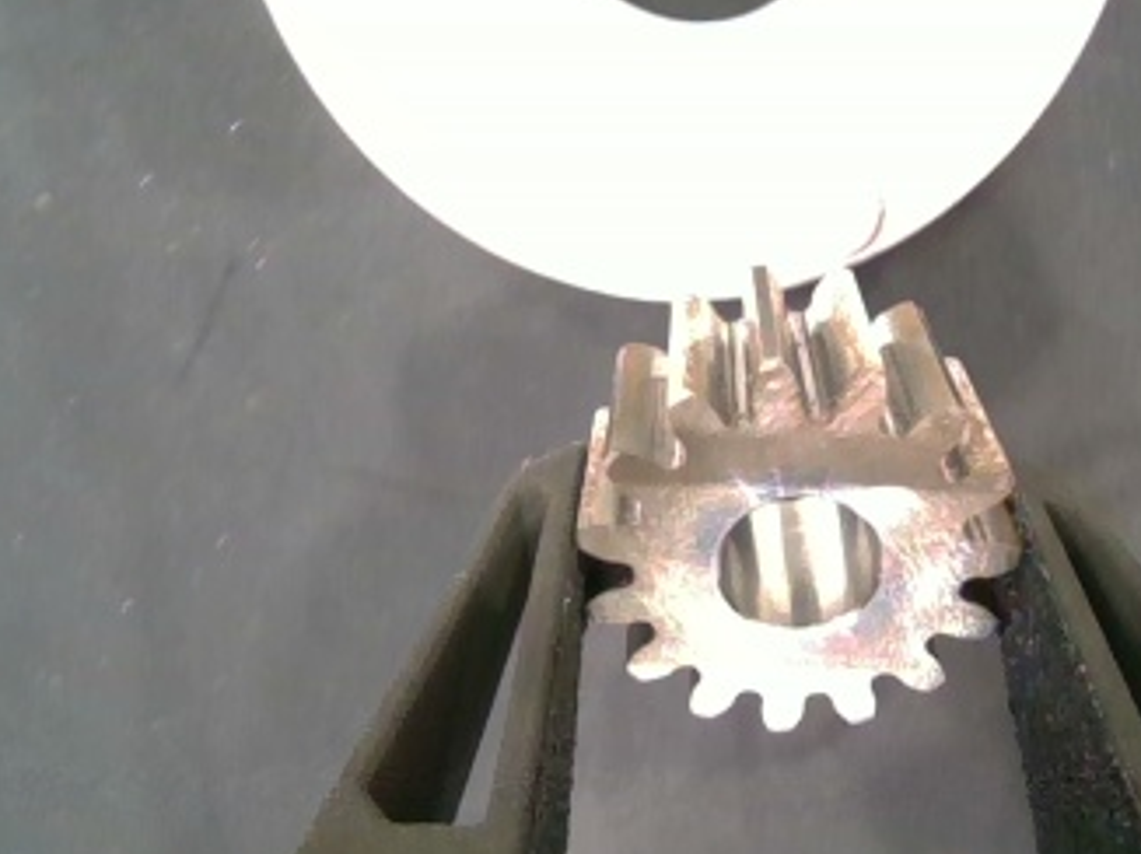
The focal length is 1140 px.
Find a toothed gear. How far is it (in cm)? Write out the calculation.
Location: (796, 488)
Edge pixels: (582, 500), (1006, 500)
Apparent span = 1006 − 582 = 424 px
Actual span ≈ 3.9 cm
Depth = focal length × actual span / apparent span = 1140 × 3.9 / 424 = 10.5 cm
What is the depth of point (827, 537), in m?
0.114
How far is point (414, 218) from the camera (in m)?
0.193
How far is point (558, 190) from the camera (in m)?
0.186
